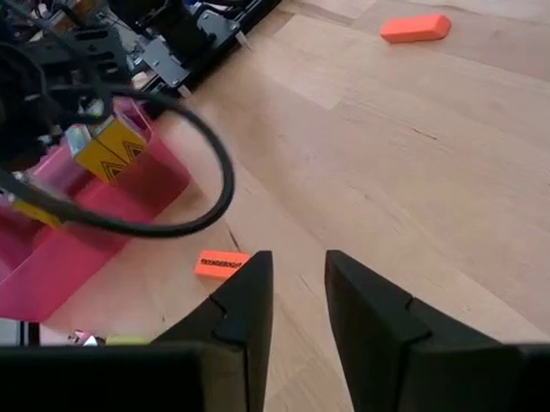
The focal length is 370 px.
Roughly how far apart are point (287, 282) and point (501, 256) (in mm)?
136

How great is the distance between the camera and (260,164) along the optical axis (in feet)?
1.175

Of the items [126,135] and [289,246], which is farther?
[126,135]

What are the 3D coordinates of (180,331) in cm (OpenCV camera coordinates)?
(-1.6, 2.1, 6.1)

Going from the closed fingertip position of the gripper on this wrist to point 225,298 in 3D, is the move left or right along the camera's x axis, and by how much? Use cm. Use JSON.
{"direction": "left", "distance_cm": 1.8}

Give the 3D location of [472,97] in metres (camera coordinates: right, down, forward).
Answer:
(0.147, -0.081, 0.278)

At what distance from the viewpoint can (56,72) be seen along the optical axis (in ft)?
0.806

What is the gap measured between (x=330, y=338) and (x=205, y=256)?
0.129 metres

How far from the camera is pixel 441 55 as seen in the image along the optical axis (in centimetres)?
31.6

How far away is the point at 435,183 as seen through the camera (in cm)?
25.5

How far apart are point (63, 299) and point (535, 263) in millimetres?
421

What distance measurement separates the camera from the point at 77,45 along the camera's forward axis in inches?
10.05

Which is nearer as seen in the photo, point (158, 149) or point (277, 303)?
point (277, 303)

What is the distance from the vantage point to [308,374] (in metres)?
0.228

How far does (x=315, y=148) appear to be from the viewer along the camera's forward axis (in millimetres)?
332

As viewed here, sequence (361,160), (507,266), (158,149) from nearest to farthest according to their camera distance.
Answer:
1. (507,266)
2. (361,160)
3. (158,149)

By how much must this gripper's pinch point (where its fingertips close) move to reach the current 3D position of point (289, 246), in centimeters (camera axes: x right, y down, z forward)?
(0.2, 1.3, 17.9)

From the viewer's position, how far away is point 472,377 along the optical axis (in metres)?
0.044

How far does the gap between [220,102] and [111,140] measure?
0.161m

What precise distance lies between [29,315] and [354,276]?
41.6 centimetres

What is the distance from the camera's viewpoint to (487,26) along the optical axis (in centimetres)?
30.7

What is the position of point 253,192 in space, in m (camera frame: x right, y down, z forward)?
(-0.020, -0.012, 0.341)

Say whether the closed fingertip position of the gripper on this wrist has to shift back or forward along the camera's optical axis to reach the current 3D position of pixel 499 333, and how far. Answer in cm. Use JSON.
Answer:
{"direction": "forward", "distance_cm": 8.2}

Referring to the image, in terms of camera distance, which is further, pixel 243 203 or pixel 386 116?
pixel 243 203

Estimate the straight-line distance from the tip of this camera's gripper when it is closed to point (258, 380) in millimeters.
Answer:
42

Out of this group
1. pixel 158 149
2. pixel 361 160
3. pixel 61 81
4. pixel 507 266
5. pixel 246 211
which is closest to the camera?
pixel 507 266

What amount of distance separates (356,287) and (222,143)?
346mm
